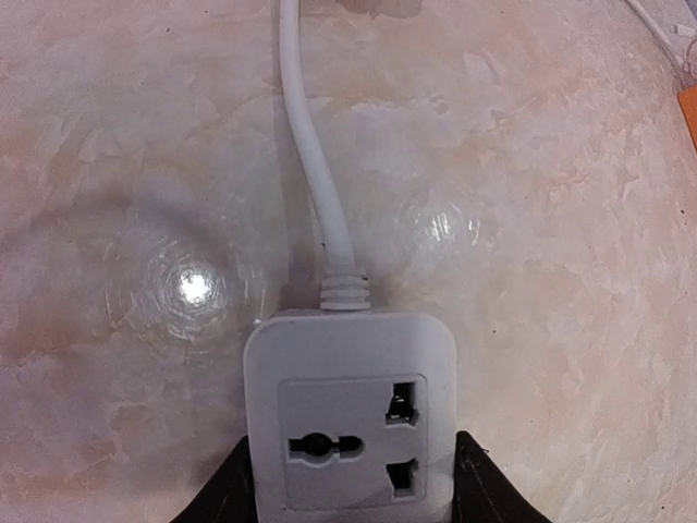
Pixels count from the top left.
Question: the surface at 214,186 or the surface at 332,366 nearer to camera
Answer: the surface at 332,366

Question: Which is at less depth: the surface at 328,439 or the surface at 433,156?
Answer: the surface at 328,439

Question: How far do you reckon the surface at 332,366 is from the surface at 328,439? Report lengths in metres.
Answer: 0.017 meters

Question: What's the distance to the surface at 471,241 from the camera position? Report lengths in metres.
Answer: 0.135 meters

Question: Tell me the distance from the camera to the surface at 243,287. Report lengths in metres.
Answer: 0.116 meters

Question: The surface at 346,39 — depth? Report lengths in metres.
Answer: 0.133 meters

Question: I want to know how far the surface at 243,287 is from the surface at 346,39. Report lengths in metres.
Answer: 0.101 meters

